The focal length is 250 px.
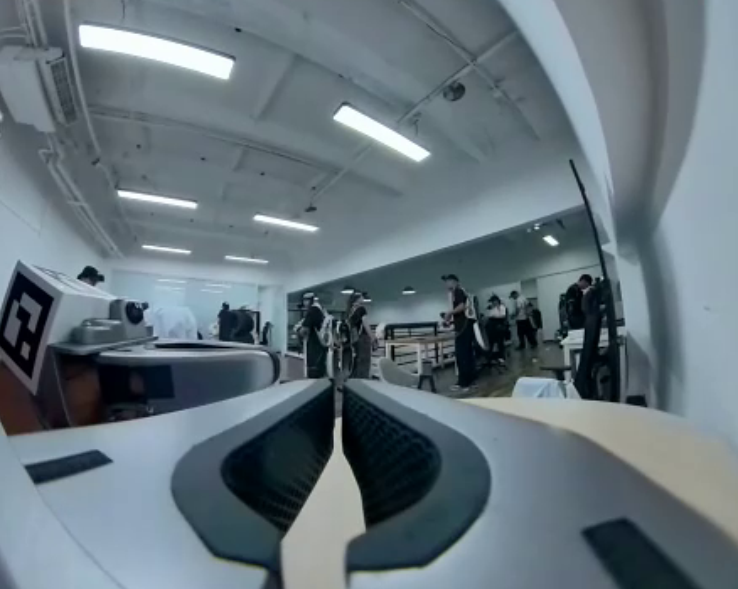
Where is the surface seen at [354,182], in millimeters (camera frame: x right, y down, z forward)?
(-214, -1818, 3865)

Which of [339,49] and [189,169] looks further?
[189,169]

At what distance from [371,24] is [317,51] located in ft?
1.617

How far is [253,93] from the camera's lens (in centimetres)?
191.1

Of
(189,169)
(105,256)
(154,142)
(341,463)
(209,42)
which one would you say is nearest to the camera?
(341,463)

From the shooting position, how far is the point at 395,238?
4.400 metres

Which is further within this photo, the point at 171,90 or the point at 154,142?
the point at 154,142

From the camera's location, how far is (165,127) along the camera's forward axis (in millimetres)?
1981

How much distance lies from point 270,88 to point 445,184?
278.6cm

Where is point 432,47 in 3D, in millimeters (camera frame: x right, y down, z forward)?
(604, -2048, 1534)

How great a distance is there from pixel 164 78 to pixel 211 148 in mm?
1302

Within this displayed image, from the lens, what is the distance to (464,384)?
366.8cm

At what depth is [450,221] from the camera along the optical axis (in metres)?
3.595

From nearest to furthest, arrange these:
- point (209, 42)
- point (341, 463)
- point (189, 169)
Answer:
point (341, 463)
point (209, 42)
point (189, 169)

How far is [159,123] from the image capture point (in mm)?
1921

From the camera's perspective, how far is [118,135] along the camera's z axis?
2015mm

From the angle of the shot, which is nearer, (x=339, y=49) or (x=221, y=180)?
(x=339, y=49)

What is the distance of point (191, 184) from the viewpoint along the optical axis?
3497 mm

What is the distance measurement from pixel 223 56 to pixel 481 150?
3.164m

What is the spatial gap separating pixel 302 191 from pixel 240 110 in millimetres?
2037

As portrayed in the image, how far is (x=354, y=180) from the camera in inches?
149.54

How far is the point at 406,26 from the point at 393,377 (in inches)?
110.26

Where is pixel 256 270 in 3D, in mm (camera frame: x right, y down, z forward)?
(-2496, -498, 5330)
